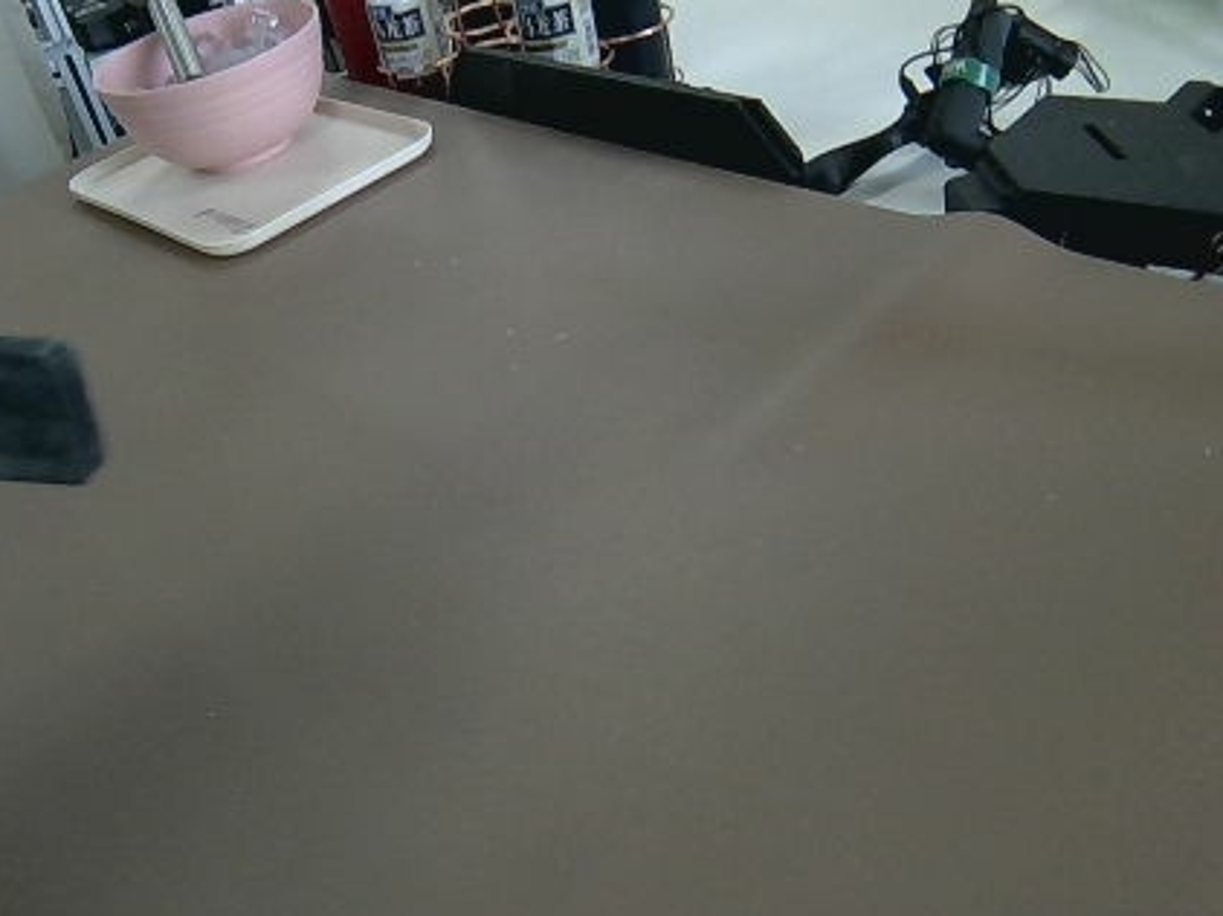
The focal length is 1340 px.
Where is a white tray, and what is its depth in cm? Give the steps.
Position in the image: (224, 213)
Edge pixels: (122, 215), (431, 139)
Apparent size = sqrt((431 - 122)^2 + (215 - 139)^2) = 318 px
Physical size ≈ 26.8 cm
Distance = focal length * physical size / apparent size = 1340 * 26.8 / 318 = 112.9 cm
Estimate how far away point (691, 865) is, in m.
0.47
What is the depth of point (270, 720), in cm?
58.5
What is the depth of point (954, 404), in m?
0.64
